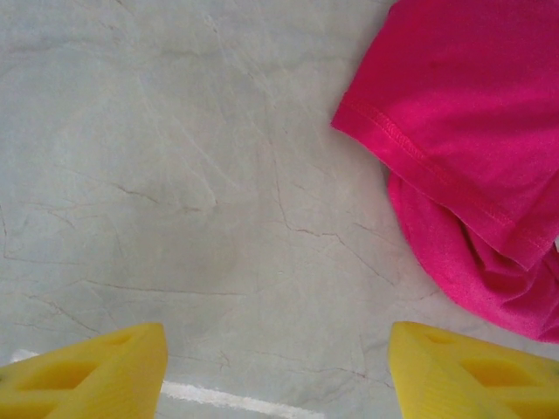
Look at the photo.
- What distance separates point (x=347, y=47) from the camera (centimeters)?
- The camera is 22.8cm from point (x=347, y=47).
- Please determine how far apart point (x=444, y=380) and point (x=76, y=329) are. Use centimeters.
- Best guess: 18.4cm.
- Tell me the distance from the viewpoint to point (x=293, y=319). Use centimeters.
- 22.0cm, roughly.
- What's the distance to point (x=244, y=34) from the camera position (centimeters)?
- Around 20.6cm.
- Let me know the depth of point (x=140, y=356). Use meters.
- Roughly 0.077m from the viewpoint.
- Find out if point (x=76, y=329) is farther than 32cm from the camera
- no
